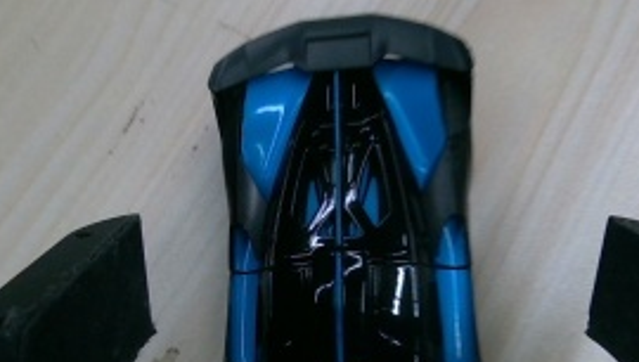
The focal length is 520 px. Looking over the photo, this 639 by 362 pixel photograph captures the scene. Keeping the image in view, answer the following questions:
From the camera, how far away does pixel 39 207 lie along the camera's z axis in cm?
18.0

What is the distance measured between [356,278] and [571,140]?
82mm

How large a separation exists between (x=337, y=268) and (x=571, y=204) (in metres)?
0.076

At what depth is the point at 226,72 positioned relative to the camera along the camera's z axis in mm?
133

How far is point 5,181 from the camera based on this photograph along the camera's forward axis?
0.605ft

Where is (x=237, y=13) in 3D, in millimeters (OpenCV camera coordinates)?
(-29, -59, 183)

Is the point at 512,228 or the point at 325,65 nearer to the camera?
the point at 325,65

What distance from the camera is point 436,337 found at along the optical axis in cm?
11.5

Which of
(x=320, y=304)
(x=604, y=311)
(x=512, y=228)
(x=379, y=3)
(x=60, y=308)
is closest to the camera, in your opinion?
(x=60, y=308)

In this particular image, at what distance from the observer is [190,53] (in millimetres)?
183

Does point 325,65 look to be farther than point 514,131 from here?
No

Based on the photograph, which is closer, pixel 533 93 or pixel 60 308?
pixel 60 308

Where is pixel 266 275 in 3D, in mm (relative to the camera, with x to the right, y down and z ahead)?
(-13, 23, 121)

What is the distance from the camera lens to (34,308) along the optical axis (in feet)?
0.208

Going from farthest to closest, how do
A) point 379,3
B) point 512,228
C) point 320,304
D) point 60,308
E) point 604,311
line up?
1. point 379,3
2. point 512,228
3. point 320,304
4. point 604,311
5. point 60,308

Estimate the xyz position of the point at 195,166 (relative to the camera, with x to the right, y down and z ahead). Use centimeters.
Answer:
(-4.1, -0.5, 17.2)

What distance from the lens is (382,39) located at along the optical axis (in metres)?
0.122

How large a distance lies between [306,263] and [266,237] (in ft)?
0.038

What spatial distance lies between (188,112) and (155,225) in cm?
4.0

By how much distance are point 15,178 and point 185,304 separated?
81 mm

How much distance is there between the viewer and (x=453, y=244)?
11.8 cm

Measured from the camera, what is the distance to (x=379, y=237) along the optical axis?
11.9cm

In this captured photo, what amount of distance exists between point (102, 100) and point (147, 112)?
19 millimetres
